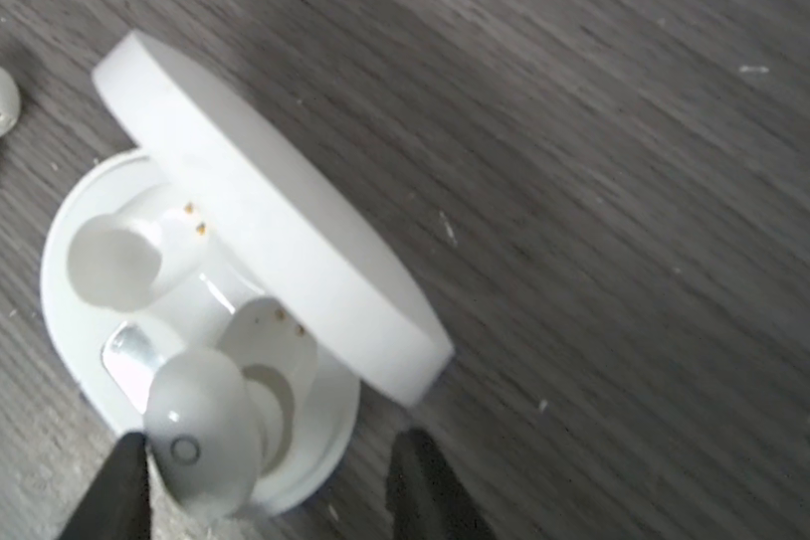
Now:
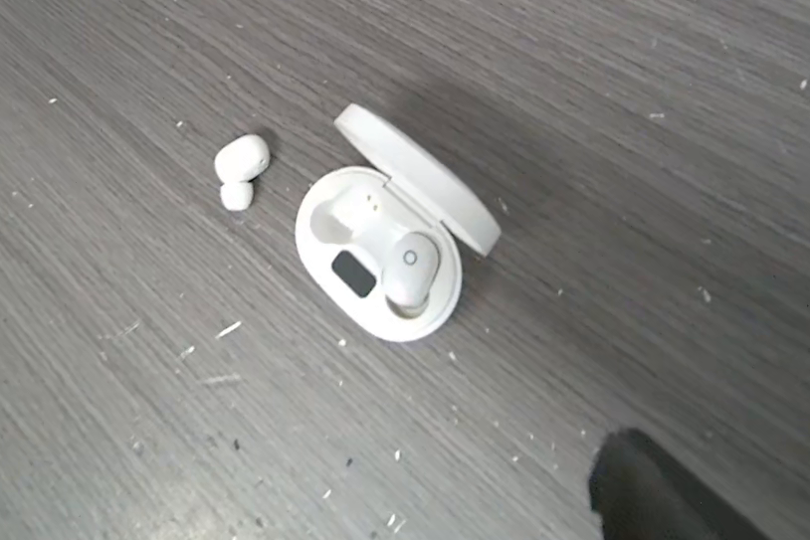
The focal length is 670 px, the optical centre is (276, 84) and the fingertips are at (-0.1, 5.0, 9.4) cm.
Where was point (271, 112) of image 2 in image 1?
[33, 17]
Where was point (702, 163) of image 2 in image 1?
out of view
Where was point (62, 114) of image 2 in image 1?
out of view
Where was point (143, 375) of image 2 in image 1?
out of view
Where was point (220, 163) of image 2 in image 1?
out of view
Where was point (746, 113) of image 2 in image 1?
out of view
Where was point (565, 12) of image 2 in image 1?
out of view
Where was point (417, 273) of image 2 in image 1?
[267, 409]
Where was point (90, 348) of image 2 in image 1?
out of view
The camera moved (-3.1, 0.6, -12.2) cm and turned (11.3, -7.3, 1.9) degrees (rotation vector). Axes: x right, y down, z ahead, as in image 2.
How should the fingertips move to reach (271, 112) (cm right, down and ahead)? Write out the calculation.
Same point in image 1: (33, 17)
Lens distortion: small
Without the rotation = (33, 17) rotated by (-11.3, 7.3, -1.9) degrees = (126, 156)
Disparity in x = 126 − 271 = -145 px
Pixels from centre = 126 − 276 = -150 px
Depth = (focal length × move right − pixels from centre × move ahead) ÷ disparity = (670 × (-3.1) − (-150) × (-12.2)) ÷ (-145) = (-2077 − 1830) ÷ (-145) = -3907 ÷ (-145) = 26.9 cm
Right of the camera = (x − centre x) × depth ÷ focal length = (271 − 276) × 26.9 ÷ 670 = -0.2 cm
Down from the camera = (y − centre y) × depth ÷ focal length = (112 − 84) × 26.9 ÷ 670 = 1.1 cm
From the fingertips = (right, down, depth) − fingertips = (-0.2, 1.1, 26.9) − (-0.1, 5.0, 9.4) = (-0.1, -3.9, 17.5) cm
Is that point where the fingertips would close? no
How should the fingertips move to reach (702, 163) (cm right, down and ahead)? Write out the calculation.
Same point in image 1: out of view, so can't triangulate
Depth ≈ 21.4 cm
Right of the camera ≈ 13.7 cm
Down from the camera ≈ 2.4 cm
From the fingertips = (right, down, depth) − fingertips = (13.7, 2.4, 21.4) − (-0.1, 5.0, 9.4) = (13.8, -2.6, 12.0) cm
Is that point where the fingertips would close? no
